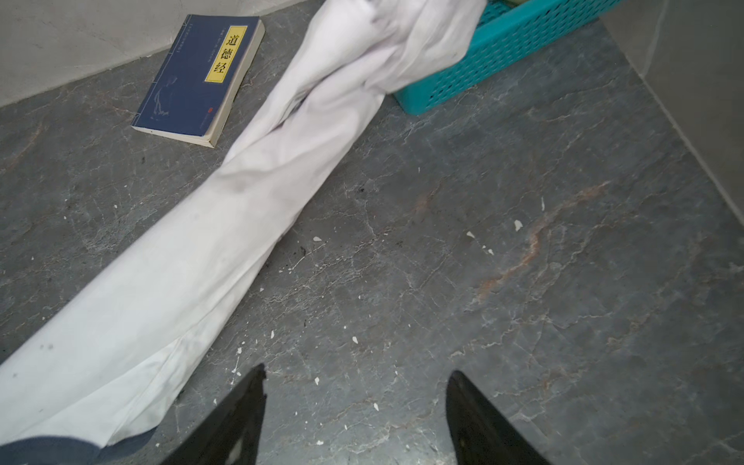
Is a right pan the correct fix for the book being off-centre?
No.
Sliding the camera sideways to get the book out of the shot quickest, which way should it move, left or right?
Right.
